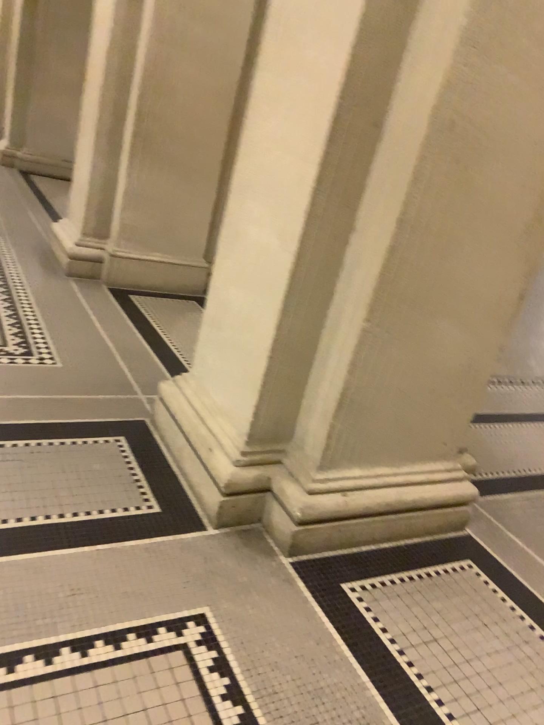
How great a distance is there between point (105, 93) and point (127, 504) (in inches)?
114

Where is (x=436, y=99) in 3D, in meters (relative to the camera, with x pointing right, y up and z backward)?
(0.44, 0.68, -1.60)

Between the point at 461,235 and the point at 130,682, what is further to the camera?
the point at 461,235

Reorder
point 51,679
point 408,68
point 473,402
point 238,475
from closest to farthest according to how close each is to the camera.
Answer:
point 51,679 → point 408,68 → point 238,475 → point 473,402

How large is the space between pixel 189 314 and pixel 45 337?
110 centimetres

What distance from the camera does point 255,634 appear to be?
5.28ft

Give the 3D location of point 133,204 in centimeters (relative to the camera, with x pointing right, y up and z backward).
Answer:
(-91, 100, -399)

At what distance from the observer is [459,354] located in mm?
2059

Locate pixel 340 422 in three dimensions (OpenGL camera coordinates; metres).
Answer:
(0.22, -0.22, -1.94)

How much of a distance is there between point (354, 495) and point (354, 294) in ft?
2.26

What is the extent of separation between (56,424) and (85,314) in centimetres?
130

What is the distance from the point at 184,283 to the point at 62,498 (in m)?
2.56

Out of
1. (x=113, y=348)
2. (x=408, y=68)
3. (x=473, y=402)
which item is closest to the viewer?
(x=408, y=68)

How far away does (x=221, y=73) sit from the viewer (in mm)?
3855

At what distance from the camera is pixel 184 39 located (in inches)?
146

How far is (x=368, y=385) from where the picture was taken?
6.31ft

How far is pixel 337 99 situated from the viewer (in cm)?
165

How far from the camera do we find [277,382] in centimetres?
197

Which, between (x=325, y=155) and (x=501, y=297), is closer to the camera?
(x=325, y=155)

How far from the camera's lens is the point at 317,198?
175 centimetres

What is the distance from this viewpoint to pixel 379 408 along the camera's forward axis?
1993mm

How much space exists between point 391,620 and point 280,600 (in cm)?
34
